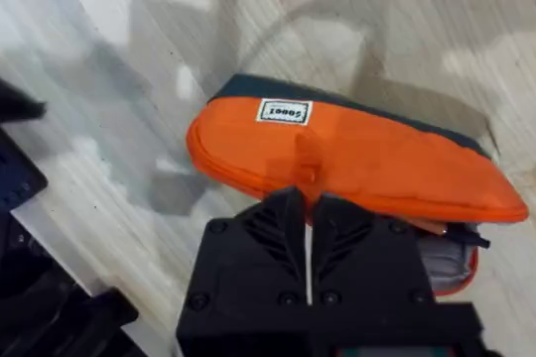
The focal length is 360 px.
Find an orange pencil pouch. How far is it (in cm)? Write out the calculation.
Pixel: (360, 164)
Edges: (194, 120), (525, 203)
Apparent span = sqrt((525 - 194)^2 + (203 - 120)^2) = 341 px
Actual span: about 22.5 cm
Depth = focal length * actual span / apparent span = 360 * 22.5 / 341 = 23.8 cm
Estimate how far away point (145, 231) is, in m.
0.367
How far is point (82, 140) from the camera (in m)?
0.334
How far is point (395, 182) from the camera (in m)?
0.224
